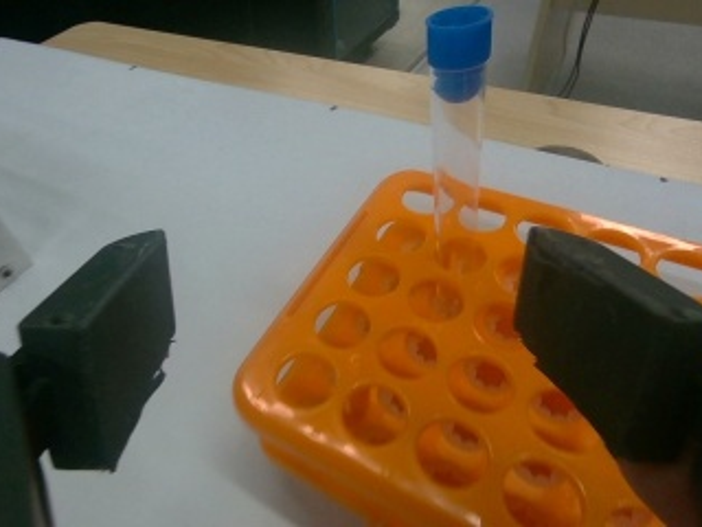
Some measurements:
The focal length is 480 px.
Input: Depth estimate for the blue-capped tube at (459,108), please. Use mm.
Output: 130 mm
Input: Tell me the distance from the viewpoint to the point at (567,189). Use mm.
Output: 266 mm
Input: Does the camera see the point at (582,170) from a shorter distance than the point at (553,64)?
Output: yes
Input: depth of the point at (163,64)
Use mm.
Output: 443 mm
